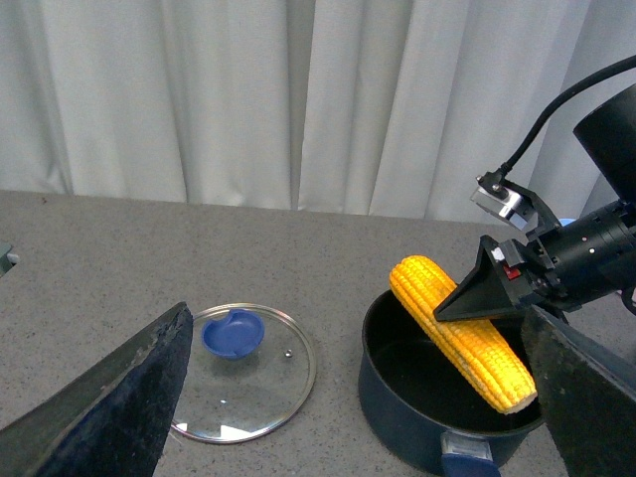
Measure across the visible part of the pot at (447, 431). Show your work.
True size: about 14.2 cm
Edges: (364, 351), (508, 459)
Size in the image = sqrt((508 - 364)^2 + (459 - 351)^2) = 180 px
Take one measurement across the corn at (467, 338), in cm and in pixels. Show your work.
True size: about 14.7 cm
Edges: (402, 262), (526, 406)
Size in the image = sqrt((526 - 402)^2 + (406 - 262)^2) = 190 px
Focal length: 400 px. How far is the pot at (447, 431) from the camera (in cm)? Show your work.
Distance = focal length * true size / size in the image = 400 * 14.2 / 180 = 31.6 cm
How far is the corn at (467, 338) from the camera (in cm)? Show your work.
Distance = focal length * true size / size in the image = 400 * 14.7 / 190 = 30.9 cm
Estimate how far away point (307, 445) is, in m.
0.357
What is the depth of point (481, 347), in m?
0.299
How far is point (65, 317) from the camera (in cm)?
46.3
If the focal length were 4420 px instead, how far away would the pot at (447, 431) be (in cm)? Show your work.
Distance = focal length * true size / size in the image = 4420 * 14.2 / 180 = 348.7 cm
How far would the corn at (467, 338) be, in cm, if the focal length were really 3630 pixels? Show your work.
Distance = focal length * true size / size in the image = 3630 * 14.7 / 190 = 280.8 cm
